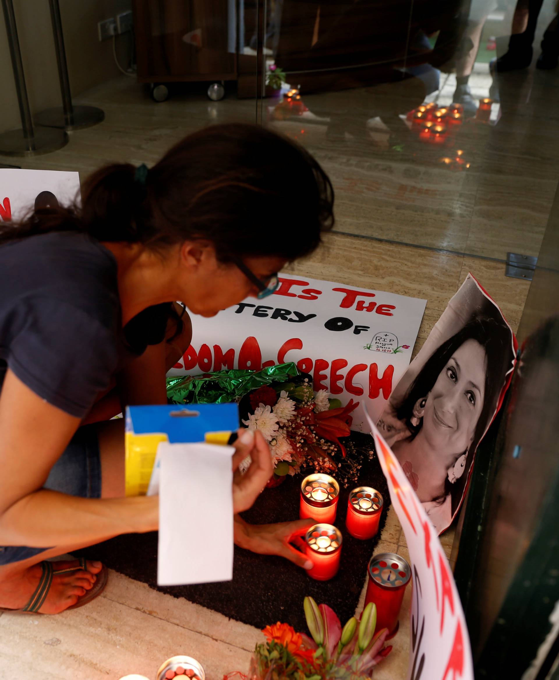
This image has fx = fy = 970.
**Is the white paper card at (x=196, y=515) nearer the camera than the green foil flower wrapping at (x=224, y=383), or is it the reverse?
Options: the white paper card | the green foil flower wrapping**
the white paper card

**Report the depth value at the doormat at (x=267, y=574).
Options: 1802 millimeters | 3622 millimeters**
1802 millimeters

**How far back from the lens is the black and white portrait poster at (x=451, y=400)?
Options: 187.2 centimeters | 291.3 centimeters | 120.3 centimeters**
187.2 centimeters

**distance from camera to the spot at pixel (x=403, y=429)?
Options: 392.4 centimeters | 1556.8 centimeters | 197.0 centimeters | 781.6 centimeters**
197.0 centimeters

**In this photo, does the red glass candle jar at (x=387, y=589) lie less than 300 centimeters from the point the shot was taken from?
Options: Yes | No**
Yes

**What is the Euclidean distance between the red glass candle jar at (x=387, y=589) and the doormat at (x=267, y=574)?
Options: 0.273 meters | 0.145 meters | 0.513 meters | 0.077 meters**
0.273 meters

